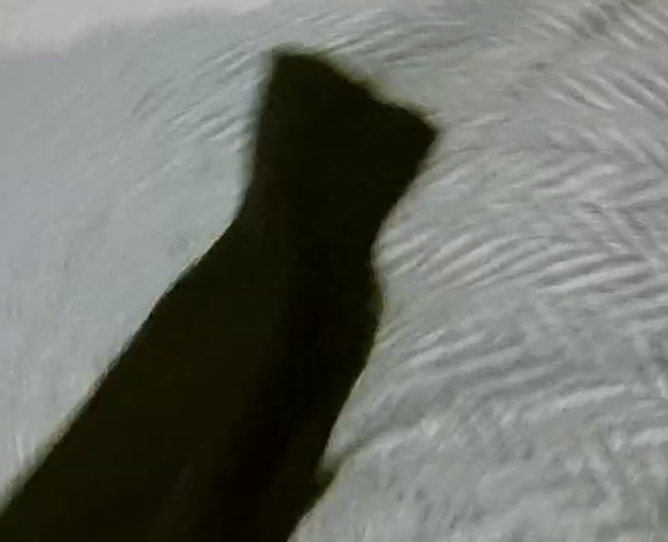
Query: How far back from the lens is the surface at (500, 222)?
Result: 18.2 cm
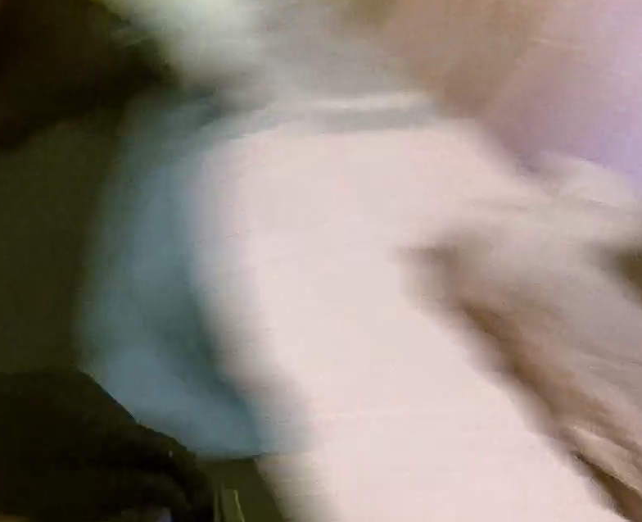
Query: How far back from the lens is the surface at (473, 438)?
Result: 38.8 cm
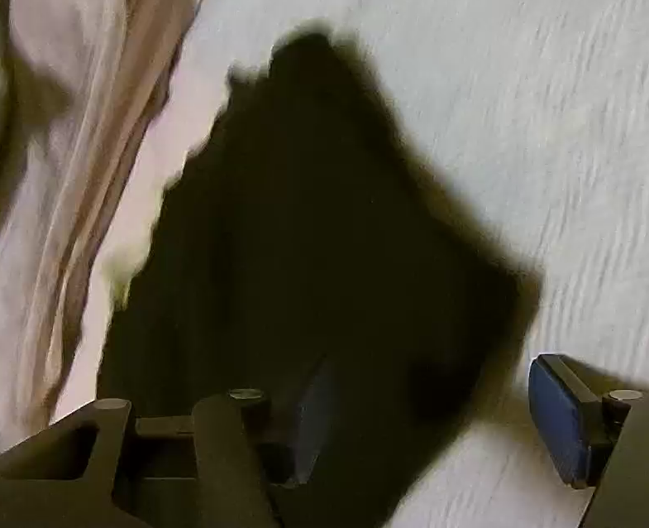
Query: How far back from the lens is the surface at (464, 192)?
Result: 18.9 cm
